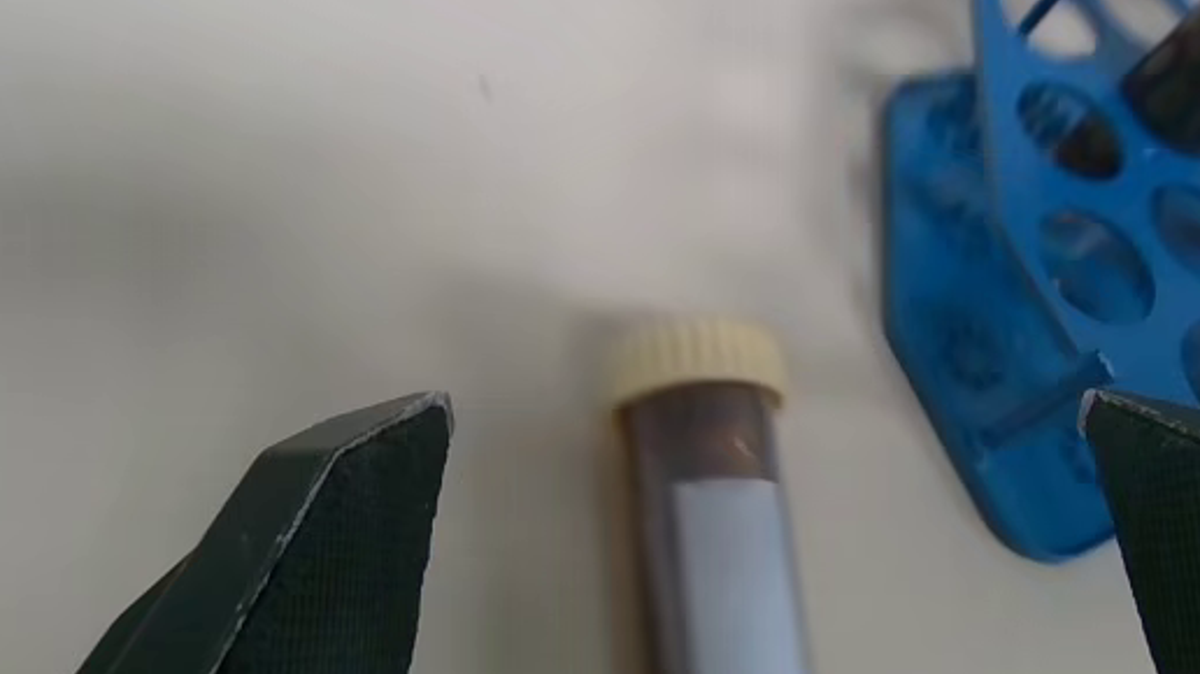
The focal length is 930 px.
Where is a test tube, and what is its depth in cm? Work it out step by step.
Pixel: (698, 382)
Edge pixels: (648, 617), (798, 601)
Span in the image = √((798 - 648)² + (617 - 601)²) = 151 px
Real span ≈ 2.5 cm
Depth = focal length · real span / span in the image = 930 · 2.5 / 151 = 15.4 cm
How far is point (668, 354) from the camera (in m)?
0.166
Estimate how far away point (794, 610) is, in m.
0.150
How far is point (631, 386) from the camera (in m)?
0.168
